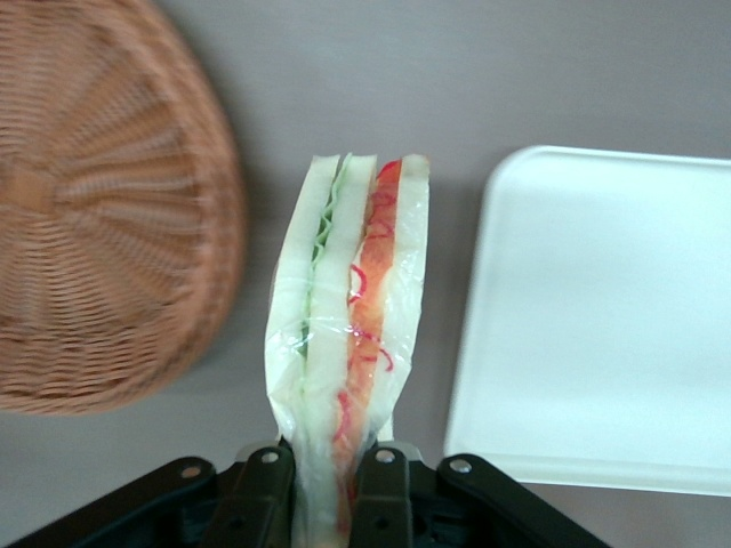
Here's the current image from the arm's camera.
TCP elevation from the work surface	16.2 centimetres
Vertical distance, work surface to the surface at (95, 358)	2.7 centimetres
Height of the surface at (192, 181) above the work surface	1.6 centimetres
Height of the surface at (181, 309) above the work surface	2.6 centimetres
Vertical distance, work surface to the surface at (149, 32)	5.8 centimetres
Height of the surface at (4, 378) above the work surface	4.1 centimetres
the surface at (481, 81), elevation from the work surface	0.0 centimetres
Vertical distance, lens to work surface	29.6 centimetres
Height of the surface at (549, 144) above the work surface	0.0 centimetres
